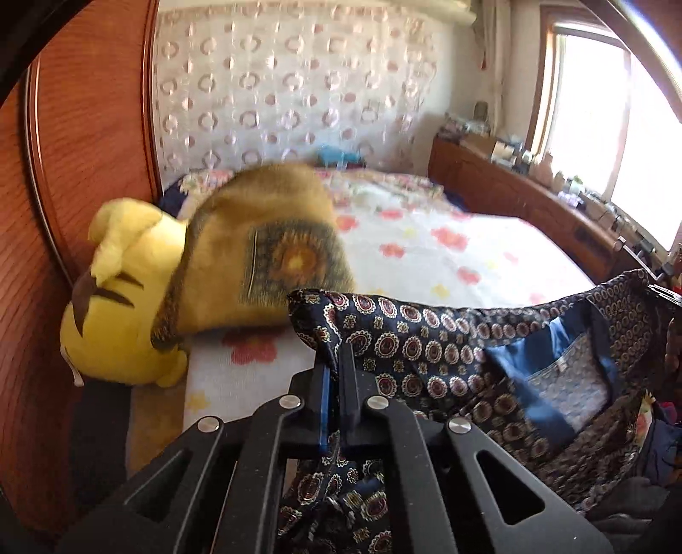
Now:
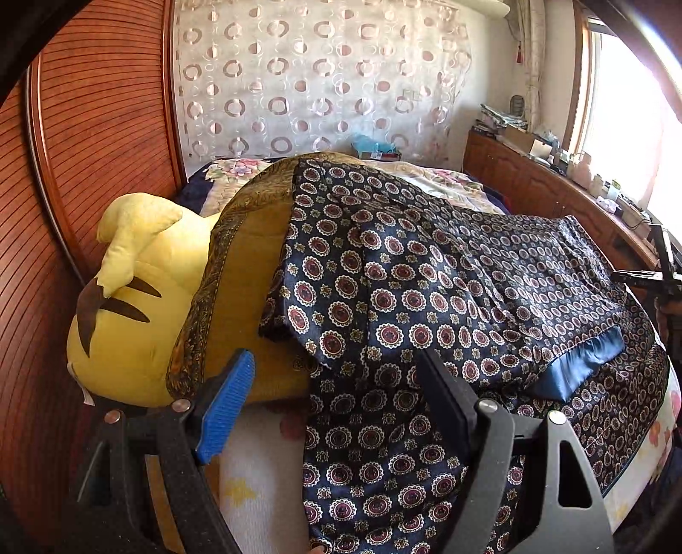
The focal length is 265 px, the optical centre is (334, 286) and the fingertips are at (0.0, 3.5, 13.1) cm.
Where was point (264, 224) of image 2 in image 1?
[230, 219]
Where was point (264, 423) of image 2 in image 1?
[219, 353]
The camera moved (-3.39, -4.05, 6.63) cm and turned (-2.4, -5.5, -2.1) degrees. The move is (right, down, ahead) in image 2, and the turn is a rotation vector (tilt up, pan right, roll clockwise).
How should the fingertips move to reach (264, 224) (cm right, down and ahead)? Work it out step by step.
In image 1: (230, 219)
Lens distortion: too large to triangulate
Depth by eye ≈ 21.5 cm
Right of the camera ≈ -5.9 cm
Down from the camera ≈ -5.2 cm
From the fingertips = (right, down, depth) - fingertips = (-5.9, -5.2, 21.5) - (0.0, 3.5, 13.1) = (-5.9, -8.7, 8.4) cm
Would closing now pinch that exact spot? no
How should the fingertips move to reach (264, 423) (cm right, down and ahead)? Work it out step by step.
In image 1: (219, 353)
Lens distortion: too large to triangulate
Depth by eye ≈ 14.3 cm
Right of the camera ≈ -4.3 cm
Down from the camera ≈ 8.4 cm
From the fingertips = (right, down, depth) - fingertips = (-4.3, 8.4, 14.3) - (0.0, 3.5, 13.1) = (-4.3, 4.9, 1.2) cm
Would closing now pinch that exact spot? no
